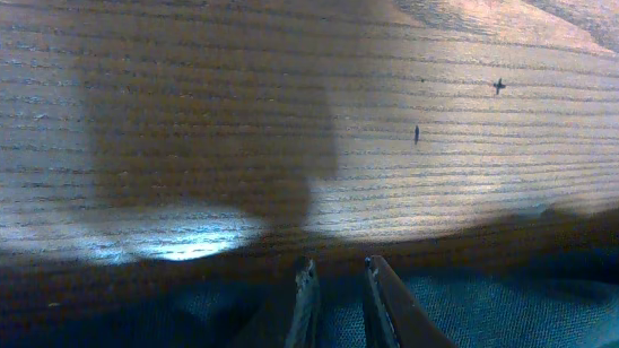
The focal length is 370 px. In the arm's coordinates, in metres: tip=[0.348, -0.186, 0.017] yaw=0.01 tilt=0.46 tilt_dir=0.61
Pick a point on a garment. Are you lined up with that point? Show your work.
Garment: at (604, 297)
Where the gripper would land: (305, 232)
Gap right in the image ≈ 0.125 m
Gap up in the image ≈ -0.040 m
Image right, in the arm's axes = (cos(yaw), sin(yaw)) = (cos(0.01), sin(0.01)) = (1.000, 0.010)
Image up, in the arm's axes = (-sin(yaw), cos(yaw)) = (-0.010, 1.000)
Move = gap right × image right + gap up × image up = 0.125 × (1.000, 0.010) + (-0.040) × (-0.010, 1.000) = (0.125, -0.039) m
Target = tip + move = (0.348, -0.186) + (0.125, -0.039) = (0.473, -0.225) m
Length of the move = √(0.125² + (-0.039)²) = 0.131 m
Lined up (within 0.02 m)? 0.131 ≥ 0.02, so no
